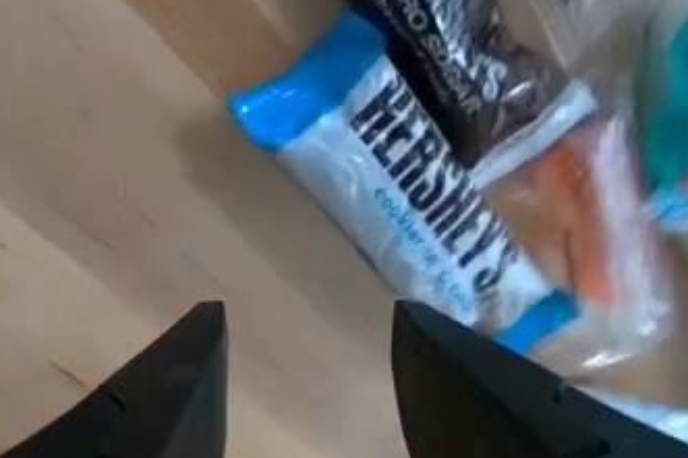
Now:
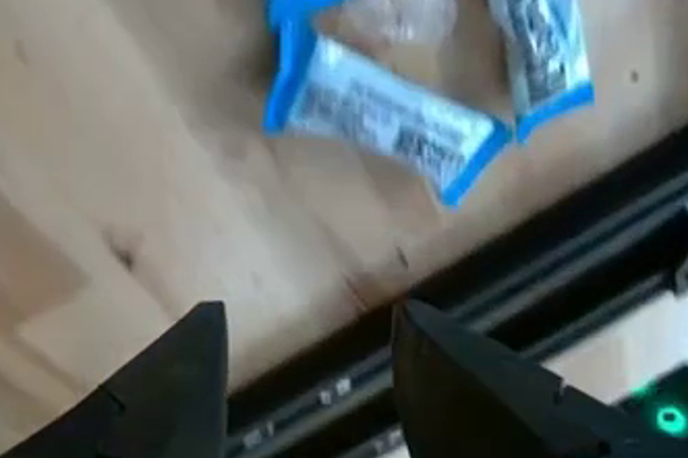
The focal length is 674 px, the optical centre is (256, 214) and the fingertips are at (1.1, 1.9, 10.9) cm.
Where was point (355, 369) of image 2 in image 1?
out of view
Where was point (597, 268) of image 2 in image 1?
out of view
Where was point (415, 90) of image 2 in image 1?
[651, 409]
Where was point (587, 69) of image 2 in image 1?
out of view
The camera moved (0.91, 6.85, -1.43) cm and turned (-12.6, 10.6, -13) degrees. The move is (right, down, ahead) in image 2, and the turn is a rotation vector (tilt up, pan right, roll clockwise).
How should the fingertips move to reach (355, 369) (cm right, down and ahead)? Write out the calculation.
In image 1: out of view, so can't triangulate
Depth by eye ≈ 27.9 cm
Right of the camera = (x - centre x) × depth / focal length = (355 - 256) × 27.9 / 674 = 4.1 cm
Down from the camera = (y - centre y) × depth / focal length = (369 - 214) × 27.9 / 674 = 6.4 cm
Offset = (right, down, depth) - fingertips = (4.1, 6.4, 27.9) - (1.1, 1.9, 10.9) = (3.0, 4.5, 17.0) cm
Would the fingertips close on that exact spot? no
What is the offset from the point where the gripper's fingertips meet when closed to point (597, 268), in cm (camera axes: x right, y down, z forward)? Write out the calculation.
In image 1: out of view, so can't triangulate
Depth by eye ≈ 29.3 cm
Right of the camera = (x - centre x) × depth / focal length = (597 - 256) × 29.3 / 674 = 14.8 cm
Down from the camera = (y - centre y) × depth / focal length = (268 - 214) × 29.3 / 674 = 2.3 cm
Offset = (right, down, depth) - fingertips = (14.8, 2.3, 29.3) - (1.1, 1.9, 10.9) = (13.7, 0.4, 18.4) cm
Would the fingertips close on that exact spot? no
